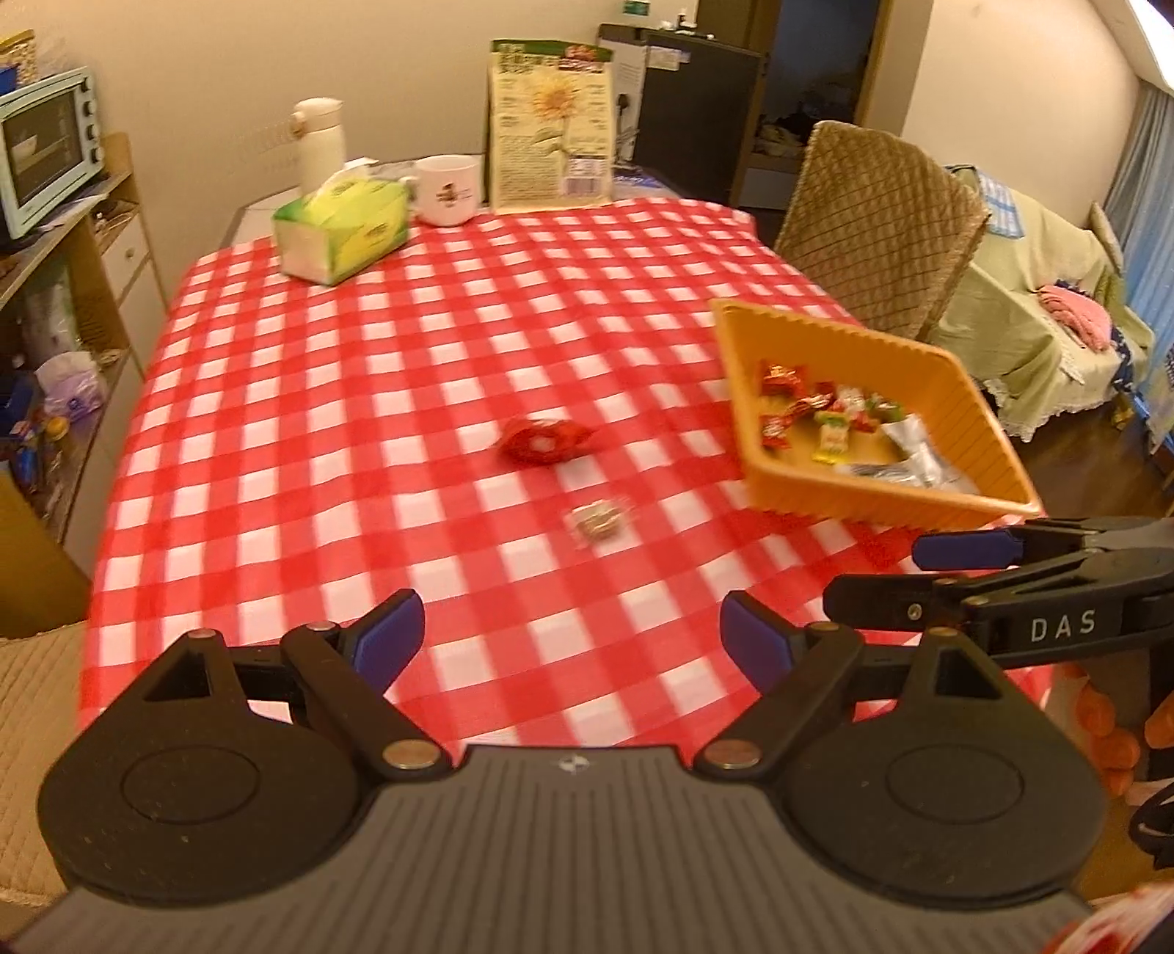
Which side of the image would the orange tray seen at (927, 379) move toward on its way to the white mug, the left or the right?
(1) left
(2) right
1
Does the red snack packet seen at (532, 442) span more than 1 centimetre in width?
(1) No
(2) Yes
2
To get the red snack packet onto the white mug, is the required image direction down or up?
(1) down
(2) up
2
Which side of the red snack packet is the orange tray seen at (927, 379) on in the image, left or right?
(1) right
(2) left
1
